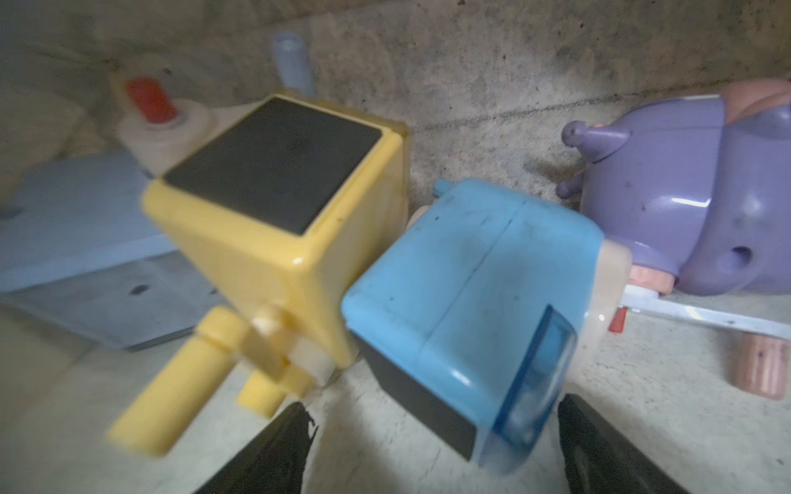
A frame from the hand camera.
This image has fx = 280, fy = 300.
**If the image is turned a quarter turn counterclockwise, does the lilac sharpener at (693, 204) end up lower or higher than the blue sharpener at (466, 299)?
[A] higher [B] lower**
[A] higher

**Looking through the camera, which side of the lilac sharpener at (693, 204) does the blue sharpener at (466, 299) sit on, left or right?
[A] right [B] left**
[B] left

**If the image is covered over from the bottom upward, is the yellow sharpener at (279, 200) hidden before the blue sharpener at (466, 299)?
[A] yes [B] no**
[B] no

